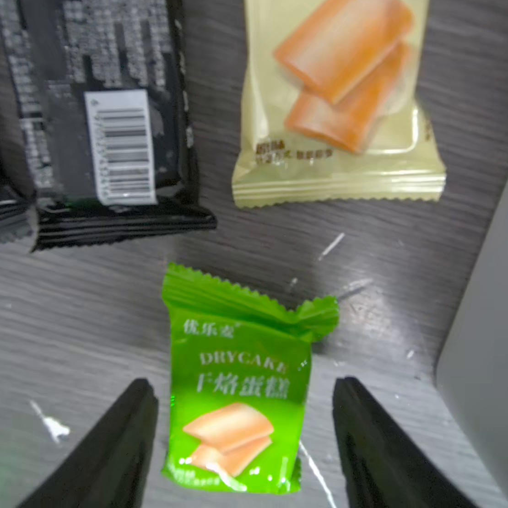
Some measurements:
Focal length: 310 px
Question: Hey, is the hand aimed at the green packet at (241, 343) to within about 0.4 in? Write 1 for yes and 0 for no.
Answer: 0

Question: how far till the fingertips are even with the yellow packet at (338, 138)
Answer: 1.3 cm

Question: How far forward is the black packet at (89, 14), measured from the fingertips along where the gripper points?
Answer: 2.0 cm

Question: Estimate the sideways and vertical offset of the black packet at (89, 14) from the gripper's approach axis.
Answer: 3.3 cm to the left / 9.7 cm up

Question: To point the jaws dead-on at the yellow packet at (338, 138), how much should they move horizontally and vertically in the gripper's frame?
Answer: 2.5 cm to the right / 7.2 cm up

